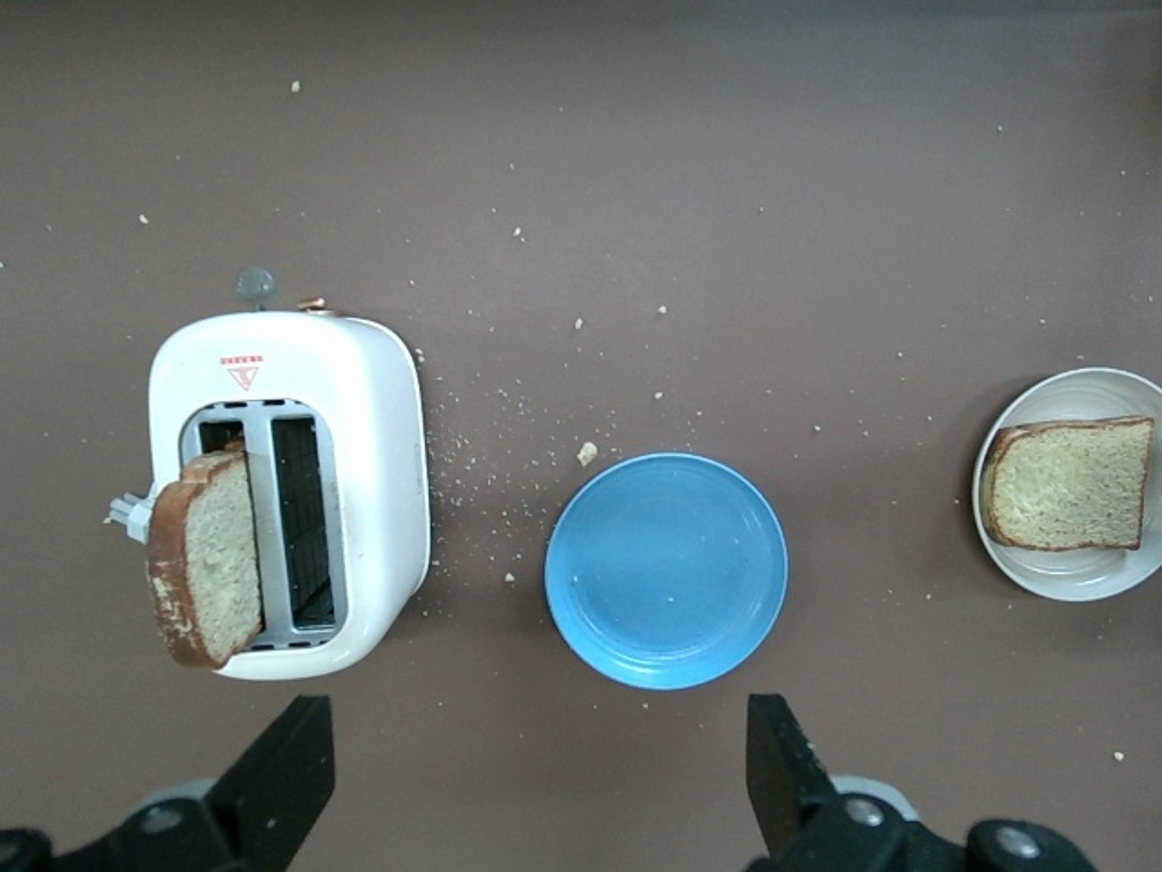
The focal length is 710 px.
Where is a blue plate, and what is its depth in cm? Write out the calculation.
Position in the image: (667, 549)
Edges: (547, 571), (787, 571)
Size in pixels = 787 - 547 = 240 px
Physical size ~ 19.7 cm
Distance = focal length * physical size / size in pixels = 710 * 19.7 / 240 = 58.3 cm
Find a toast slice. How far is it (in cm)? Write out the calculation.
Position in the image: (204, 553)
Edges: (192, 463), (212, 667)
Size in pixels = sqrt((212 - 192)**2 + (667 - 463)**2) = 205 px
Physical size ~ 10.6 cm
Distance = focal length * physical size / size in pixels = 710 * 10.6 / 205 = 36.7 cm
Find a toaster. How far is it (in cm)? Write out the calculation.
Position in the image: (316, 386)
Edges: (254, 311), (284, 678)
Size in pixels = sqrt((284 - 254)**2 + (678 - 311)**2) = 368 px
Physical size ~ 21.7 cm
Distance = focal length * physical size / size in pixels = 710 * 21.7 / 368 = 41.9 cm
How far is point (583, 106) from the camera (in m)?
0.547
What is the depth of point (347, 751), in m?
0.600
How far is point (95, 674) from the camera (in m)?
0.579
